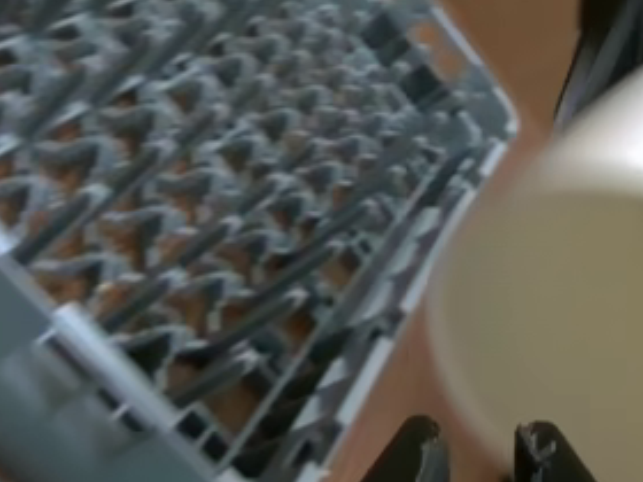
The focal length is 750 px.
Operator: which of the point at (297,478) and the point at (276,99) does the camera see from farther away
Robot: the point at (276,99)
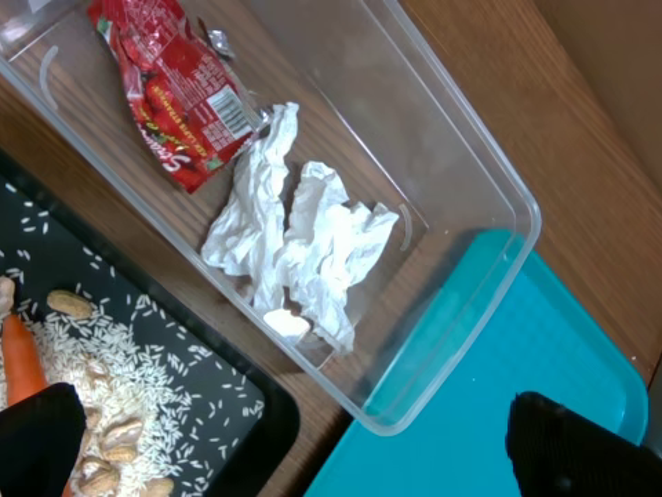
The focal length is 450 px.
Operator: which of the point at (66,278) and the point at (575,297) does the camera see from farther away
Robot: the point at (575,297)
